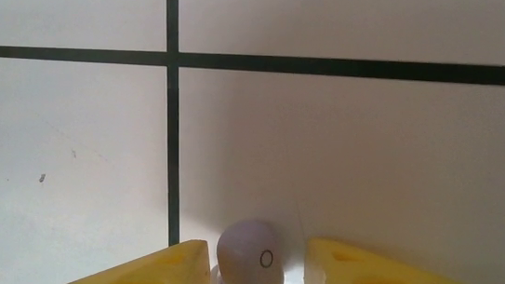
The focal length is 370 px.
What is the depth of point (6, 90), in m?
0.130
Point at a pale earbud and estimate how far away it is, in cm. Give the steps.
Pixel: (250, 277)
Edges: (219, 265), (282, 265)
Apparent size = 282 − 219 = 63 px
Actual size ≈ 1.5 cm
Distance = focal length × actual size / apparent size = 370 × 1.5 / 63 = 8.8 cm
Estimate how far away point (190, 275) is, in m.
0.071
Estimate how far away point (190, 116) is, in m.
0.101
